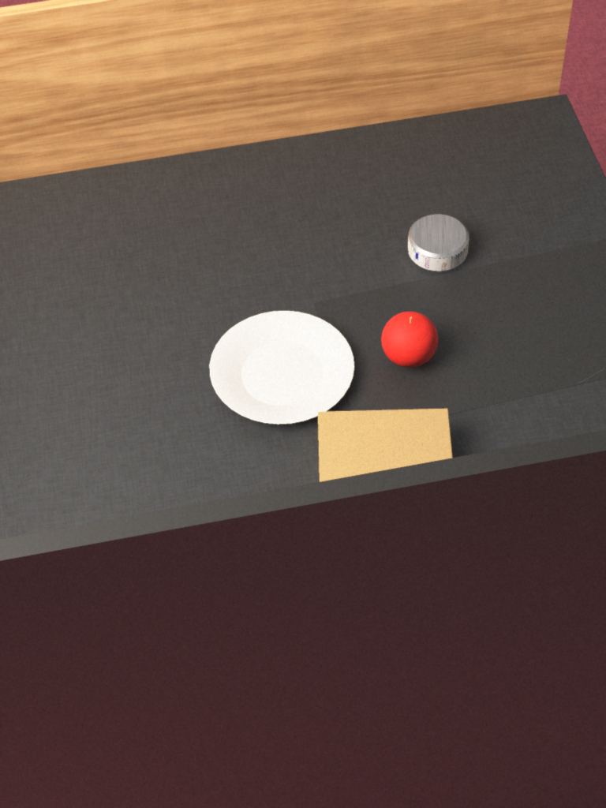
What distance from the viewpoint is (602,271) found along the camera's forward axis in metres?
1.986

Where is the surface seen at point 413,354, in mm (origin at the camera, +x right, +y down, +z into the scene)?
(144, -64, 1846)

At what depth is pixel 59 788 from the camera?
1.502 metres

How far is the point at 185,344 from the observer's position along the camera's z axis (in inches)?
75.82

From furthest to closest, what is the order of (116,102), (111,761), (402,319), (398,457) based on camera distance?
(116,102) → (402,319) → (398,457) → (111,761)

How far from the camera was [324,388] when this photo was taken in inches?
73.36

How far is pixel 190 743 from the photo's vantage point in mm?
1479

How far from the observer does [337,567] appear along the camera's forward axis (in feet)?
4.113

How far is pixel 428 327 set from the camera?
6.076 ft

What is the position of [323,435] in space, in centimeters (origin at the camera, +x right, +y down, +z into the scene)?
(2.5, 3.9, 176.5)

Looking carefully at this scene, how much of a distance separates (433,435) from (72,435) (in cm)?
46.7

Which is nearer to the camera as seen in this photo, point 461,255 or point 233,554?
point 233,554

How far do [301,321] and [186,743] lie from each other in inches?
25.80

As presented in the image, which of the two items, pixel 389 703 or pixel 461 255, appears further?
pixel 461 255

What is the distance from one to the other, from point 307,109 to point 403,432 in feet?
2.206

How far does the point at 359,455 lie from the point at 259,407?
0.171 meters

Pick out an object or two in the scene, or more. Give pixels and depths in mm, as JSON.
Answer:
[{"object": "plate", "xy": [282, 367], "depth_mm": 1892}]

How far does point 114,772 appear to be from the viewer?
1496 mm
